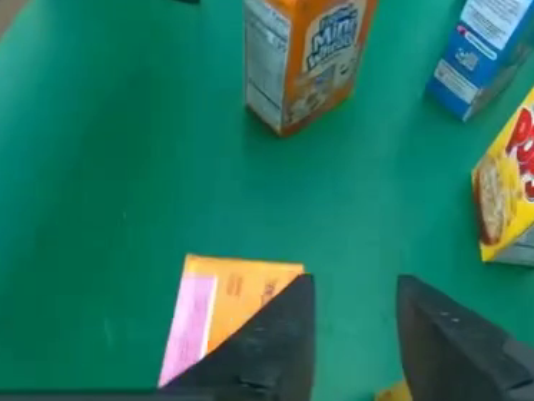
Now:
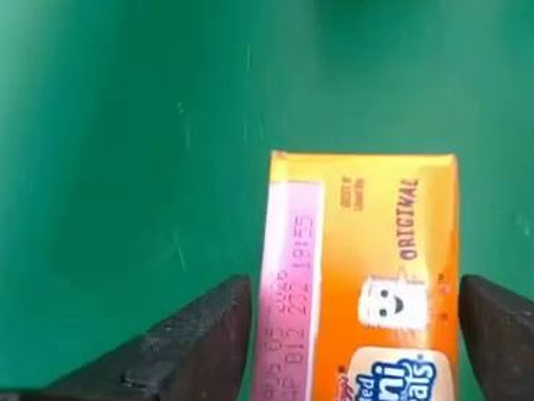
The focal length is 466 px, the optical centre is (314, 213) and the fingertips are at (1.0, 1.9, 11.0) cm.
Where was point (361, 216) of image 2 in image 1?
[242, 304]
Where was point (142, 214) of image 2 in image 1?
[79, 298]
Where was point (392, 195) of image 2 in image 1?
[260, 288]
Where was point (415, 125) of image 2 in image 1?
[315, 243]
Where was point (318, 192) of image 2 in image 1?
[213, 284]
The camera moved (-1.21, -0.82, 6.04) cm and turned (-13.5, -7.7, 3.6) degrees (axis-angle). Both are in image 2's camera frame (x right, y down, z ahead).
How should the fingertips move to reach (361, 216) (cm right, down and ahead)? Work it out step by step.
In image 1: (242, 304)
Lens distortion: small
With the camera's turn undone = (242, 304) rotated by (13.5, 7.7, -3.6) degrees = (308, 195)
Disparity in x = 308 − 361 = -53 px
Pixels from centre = 308 − 314 = -6 px
Depth = (focal length × move right − pixels from centre × move ahead) ÷ disparity = (466 × (-1.21) − (-6) × 6.04) ÷ (-53) = (-563.86 − (-36.24)) ÷ (-53) = -527.62 ÷ (-53) = 10.0 cm
Right of the camera = (x − centre x) × depth ÷ focal length = (361 − 314) × 10.0 ÷ 466 = 1.0 cm
Down from the camera = (y − centre y) × depth ÷ focal length = (216 − 213) × 10.0 ÷ 466 = 0.1 cm
Offset = (right, down, depth) − fingertips = (1.0, 0.1, 10.0) − (1.0, 1.9, 11.0) = (0.0, -1.8, -1.0) cm
Would closing now pinch that exact spot? no
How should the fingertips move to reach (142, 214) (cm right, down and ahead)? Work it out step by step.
In image 1: (79, 298)
Lens distortion: small, but the shift is too small to rely on once the turn is undone
Estimated depth ≈ 22.7 cm
Right of the camera = (x − centre x) × depth ÷ focal length = (142 − 314) × 22.7 ÷ 466 = -8.4 cm
Down from the camera = (y − centre y) × depth ÷ focal length = (214 − 213) × 22.7 ÷ 466 = 0.0 cm
Offset = (right, down, depth) − fingertips = (-8.4, 0.0, 22.7) − (1.0, 1.9, 11.0) = (-9.4, -1.9, 11.7) cm
Would closing now pinch that exact spot? no
